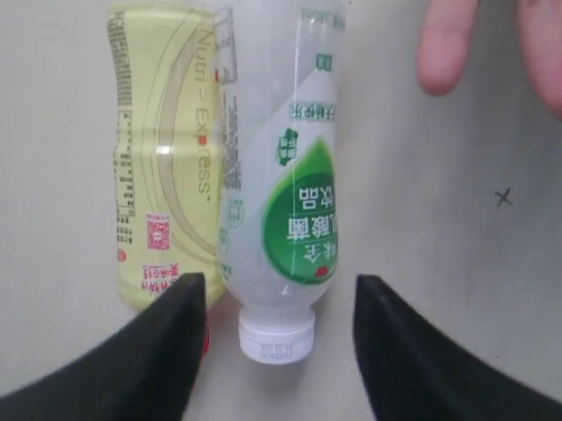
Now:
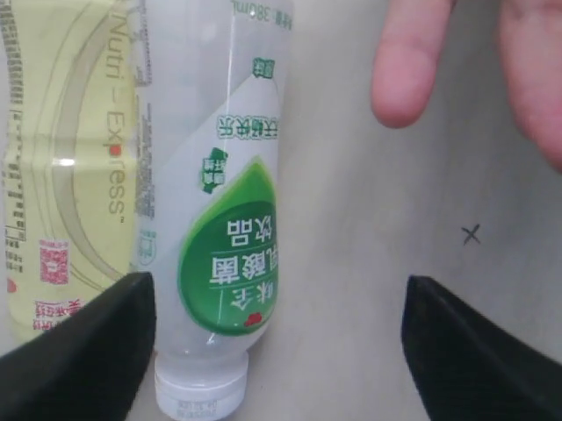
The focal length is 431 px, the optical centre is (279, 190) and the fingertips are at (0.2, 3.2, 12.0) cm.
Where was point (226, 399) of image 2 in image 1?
[300, 344]
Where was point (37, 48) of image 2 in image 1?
[143, 59]
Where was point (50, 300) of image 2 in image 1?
[156, 264]
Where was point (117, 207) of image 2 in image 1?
[204, 187]
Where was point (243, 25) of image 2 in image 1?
[308, 28]
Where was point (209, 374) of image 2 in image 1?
[284, 321]
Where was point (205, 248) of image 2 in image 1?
[282, 211]
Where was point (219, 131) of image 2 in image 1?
[291, 114]
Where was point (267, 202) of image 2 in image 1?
[328, 174]
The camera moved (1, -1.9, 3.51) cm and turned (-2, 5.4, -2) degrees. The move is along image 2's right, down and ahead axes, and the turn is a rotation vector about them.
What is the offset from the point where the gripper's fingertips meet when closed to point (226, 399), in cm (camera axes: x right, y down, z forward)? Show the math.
Match in image 1: (300, 344)
Lens distortion: small
Corrected for the turn = (300, 344) rotated by (2, -5.4, 2) degrees = (254, 327)
Parallax in y = 327 - 399 = -72 px
Pixels from centre = 327 - 190 = 137 px
Depth = (focal length * move down - pixels from centre * move ahead) / parallax = (431 * (-1.9) - 137 * 3.51) / (-72) = (-818.9 - 480.87) / (-72) = -1299.77 / (-72) = 18.1 cm
Right of the camera = (x - centre x) * depth / focal length = (226 - 279) * 18.1 / 431 = -2.2 cm
Down from the camera = (y - centre y) * depth / focal length = (399 - 190) * 18.1 / 431 = 8.8 cm
From the fingertips = (right, down, depth) - fingertips = (-2.2, 8.8, 18.1) - (0.2, 3.2, 12.0) = (-2.4, 5.6, 6.1) cm
Is that point where the fingertips would close? no
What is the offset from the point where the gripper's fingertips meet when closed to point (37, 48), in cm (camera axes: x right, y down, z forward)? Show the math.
Match in image 1: (143, 59)
Lens distortion: small
Corrected for the turn = (143, 59) rotated by (2, -5.4, 2) degrees = (100, 32)
Parallax in x = 100 - 37 = 63 px
Pixels from centre = 100 - 279 = -179 px
Depth = (focal length * move right - pixels from centre * move ahead) / parallax = (431 * 1 - (-179) * 3.51) / 63 = (431 - (-628.29)) / 63 = 1059.29 / 63 = 16.8 cm
Right of the camera = (x - centre x) * depth / focal length = (37 - 279) * 16.8 / 431 = -9.4 cm
Down from the camera = (y - centre y) * depth / focal length = (48 - 190) * 16.8 / 431 = -5.5 cm
From the fingertips = (right, down, depth) - fingertips = (-9.4, -5.5, 16.8) - (0.2, 3.2, 12.0) = (-9.6, -8.7, 4.8) cm
Is that point where the fingertips would close? no
